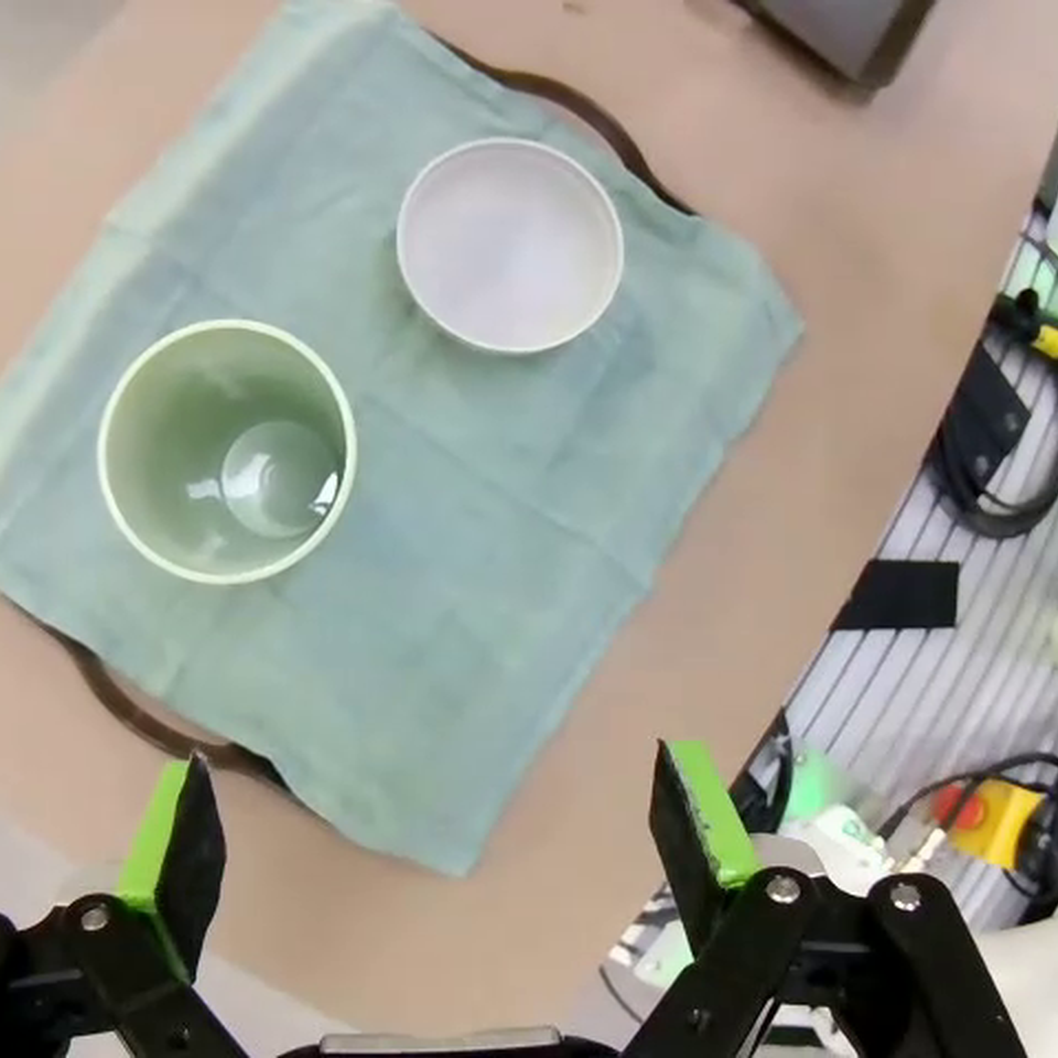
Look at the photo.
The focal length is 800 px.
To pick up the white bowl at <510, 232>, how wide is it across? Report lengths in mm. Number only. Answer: 115
